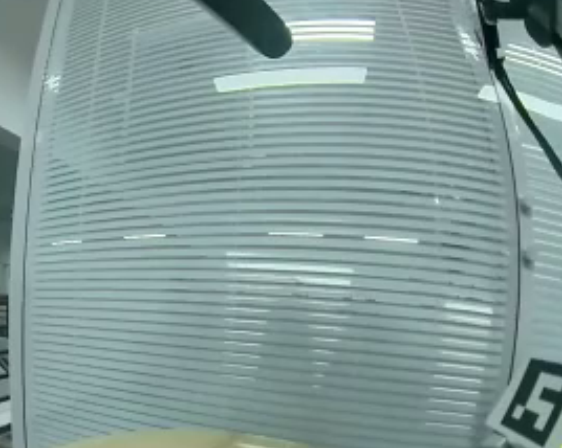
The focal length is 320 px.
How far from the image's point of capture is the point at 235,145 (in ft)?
2.213

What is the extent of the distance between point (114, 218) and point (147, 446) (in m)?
0.480

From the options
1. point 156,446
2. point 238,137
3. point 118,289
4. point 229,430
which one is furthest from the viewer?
point 238,137

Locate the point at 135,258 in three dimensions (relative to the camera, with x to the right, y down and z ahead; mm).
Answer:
(-293, 60, 611)

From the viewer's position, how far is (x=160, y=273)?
60.3cm

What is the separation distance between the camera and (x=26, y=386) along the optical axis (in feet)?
1.680

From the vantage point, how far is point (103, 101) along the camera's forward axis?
716 millimetres

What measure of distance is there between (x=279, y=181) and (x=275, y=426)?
46.4 centimetres

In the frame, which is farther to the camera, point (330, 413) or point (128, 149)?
point (128, 149)

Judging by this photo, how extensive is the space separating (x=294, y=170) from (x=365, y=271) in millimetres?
226

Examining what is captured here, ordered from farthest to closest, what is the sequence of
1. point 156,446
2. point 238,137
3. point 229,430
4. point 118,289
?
point 238,137 > point 118,289 > point 229,430 > point 156,446

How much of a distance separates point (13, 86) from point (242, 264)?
2.186 metres

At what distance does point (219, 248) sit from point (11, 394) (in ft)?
2.100

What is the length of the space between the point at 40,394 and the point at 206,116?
29.61 inches

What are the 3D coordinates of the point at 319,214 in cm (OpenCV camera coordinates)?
(7.1, -1.8, 63.3)

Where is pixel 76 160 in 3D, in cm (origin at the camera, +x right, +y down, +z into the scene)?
(-45.8, -18.4, 67.2)

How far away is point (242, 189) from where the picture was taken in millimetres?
648

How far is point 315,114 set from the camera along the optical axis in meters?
0.689

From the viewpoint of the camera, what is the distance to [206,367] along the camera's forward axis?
0.552 meters

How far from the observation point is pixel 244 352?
562 millimetres

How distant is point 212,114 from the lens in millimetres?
696

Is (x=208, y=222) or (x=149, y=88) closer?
(x=208, y=222)

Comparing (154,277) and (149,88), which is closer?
(154,277)
